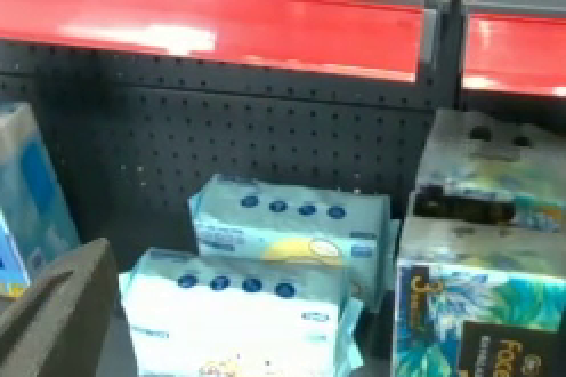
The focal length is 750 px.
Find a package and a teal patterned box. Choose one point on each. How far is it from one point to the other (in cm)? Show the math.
Package: pixel (243, 325), depth ≈ 67.0 cm
Teal patterned box: pixel (480, 273), depth ≈ 57.6 cm
Offset across the image ≈ 20.1 cm
Depth offset = 67.0 − 57.6 = 9.4 cm
Straight-line distance = √(offset across the image² + depth offset²) = √(20.1² + 9.4²) = 22.2 cm
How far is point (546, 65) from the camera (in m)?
0.409
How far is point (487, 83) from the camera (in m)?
0.415
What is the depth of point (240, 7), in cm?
42.5
